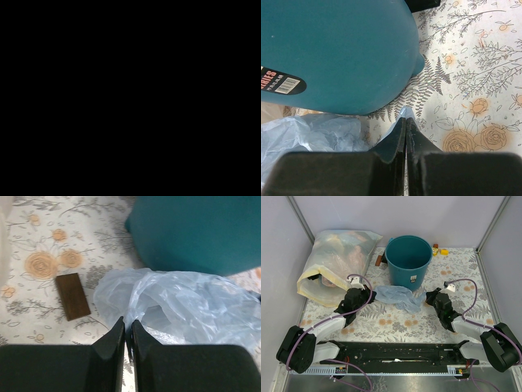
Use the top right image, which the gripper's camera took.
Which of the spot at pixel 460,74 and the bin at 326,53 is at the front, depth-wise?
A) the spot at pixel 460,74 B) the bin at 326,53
B)
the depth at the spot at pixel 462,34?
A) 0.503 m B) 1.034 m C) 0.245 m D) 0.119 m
C)
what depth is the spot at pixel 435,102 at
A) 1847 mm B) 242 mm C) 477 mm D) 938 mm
B)
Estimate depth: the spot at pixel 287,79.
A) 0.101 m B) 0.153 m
B)
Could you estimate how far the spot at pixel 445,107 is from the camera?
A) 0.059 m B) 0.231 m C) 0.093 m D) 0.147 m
B)
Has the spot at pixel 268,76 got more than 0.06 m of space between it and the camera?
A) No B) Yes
B)
